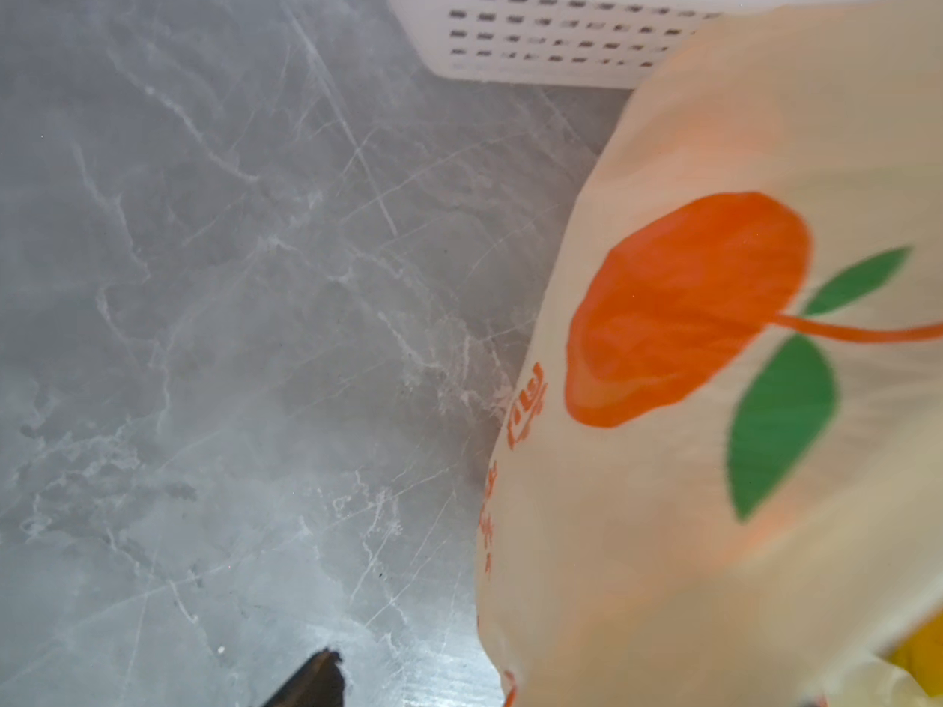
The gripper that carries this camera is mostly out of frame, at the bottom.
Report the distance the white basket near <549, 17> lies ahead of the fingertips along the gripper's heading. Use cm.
14 centimeters
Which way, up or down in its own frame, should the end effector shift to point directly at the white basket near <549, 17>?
up
